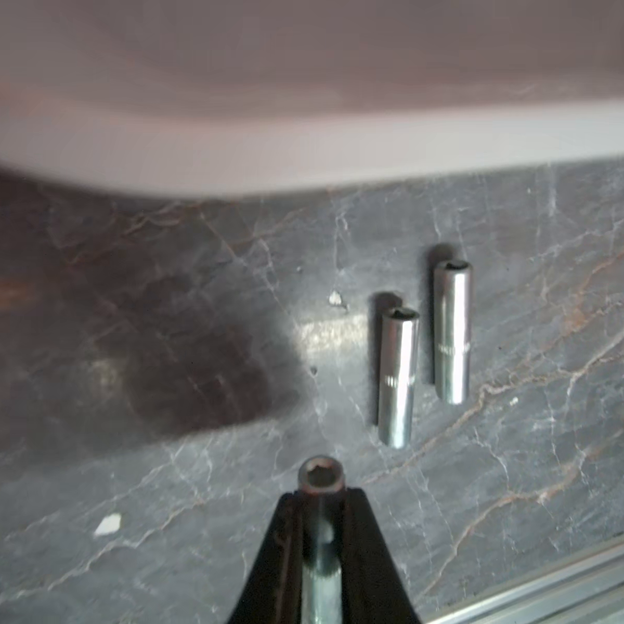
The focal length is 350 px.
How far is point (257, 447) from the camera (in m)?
0.121
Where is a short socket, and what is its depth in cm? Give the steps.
Position in the image: (400, 319)
Edge pixels: (393, 447), (401, 307)
Apparent size = sqrt((401 - 393)**2 + (447 - 307)**2) = 140 px
Physical size ~ 4.8 cm
Distance = focal length * physical size / apparent size = 350 * 4.8 / 140 = 12.0 cm
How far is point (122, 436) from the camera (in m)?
0.106
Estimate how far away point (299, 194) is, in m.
0.098
